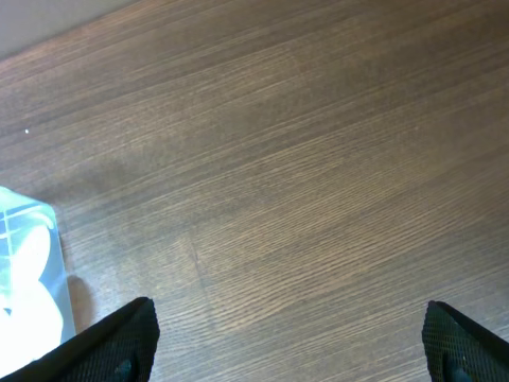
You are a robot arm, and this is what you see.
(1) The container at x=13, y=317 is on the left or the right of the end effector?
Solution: Left.
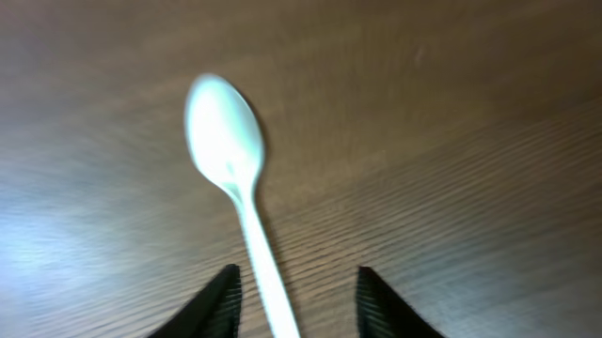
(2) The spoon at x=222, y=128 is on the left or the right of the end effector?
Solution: Left.
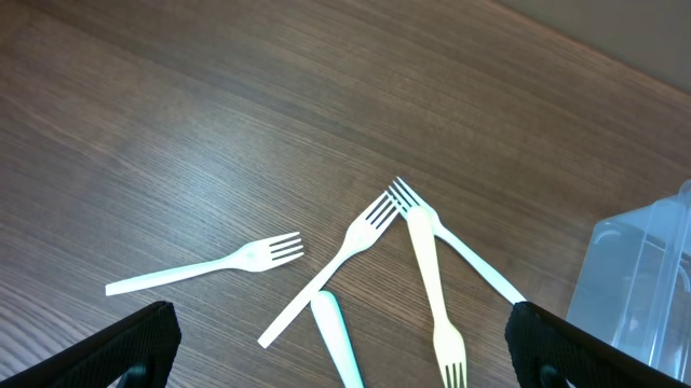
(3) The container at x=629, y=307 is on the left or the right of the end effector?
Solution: Right.
